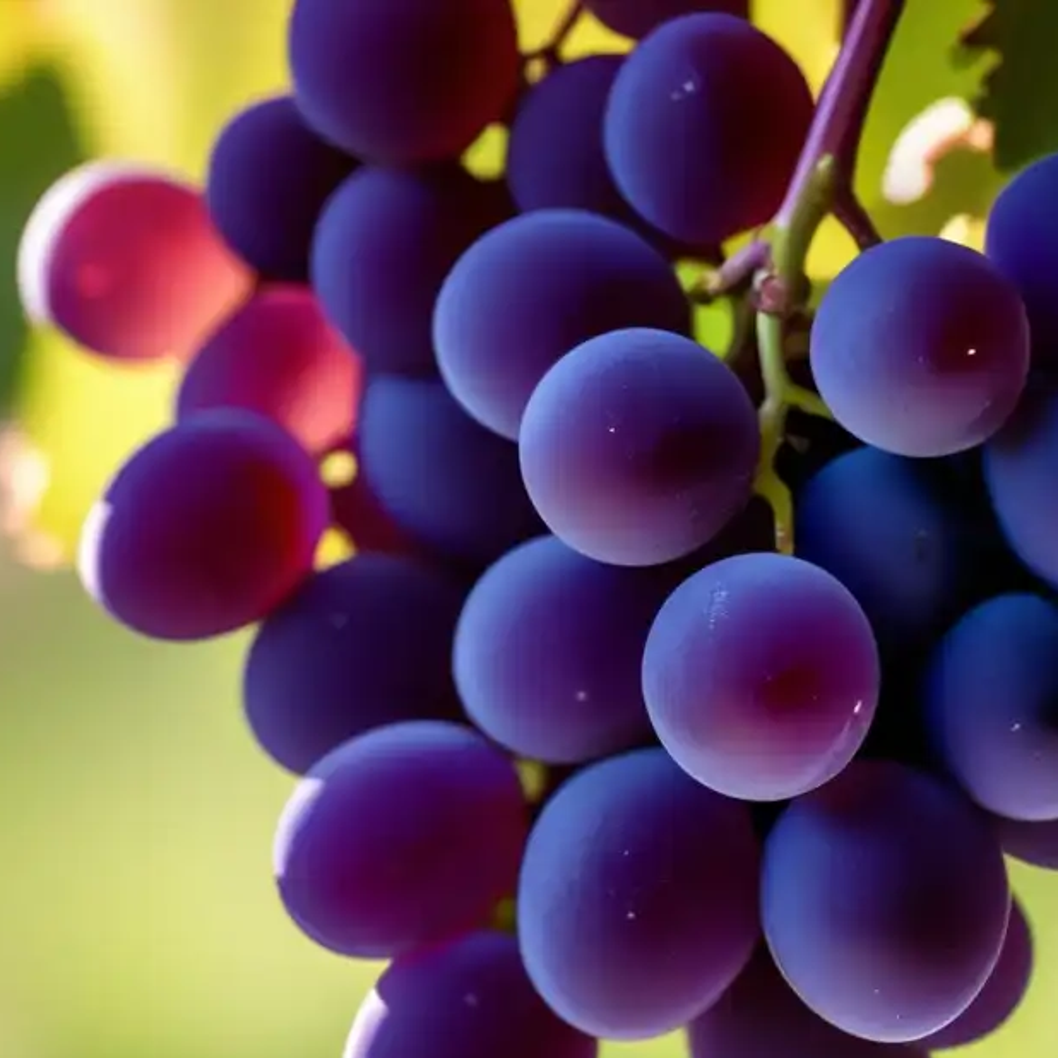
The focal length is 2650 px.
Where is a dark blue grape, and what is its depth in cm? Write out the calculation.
Position in the image: (635, 896)
Edges: (612, 1036), (661, 752)
Apparent size = √((661 - 612)² + (1036 - 752)²) = 288 px
True size ≈ 2.1 cm
Depth = focal length · true size / apparent size = 2650 · 2.1 / 288 = 19.3 cm
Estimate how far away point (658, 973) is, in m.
0.192
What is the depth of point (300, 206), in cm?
22.9
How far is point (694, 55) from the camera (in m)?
0.203
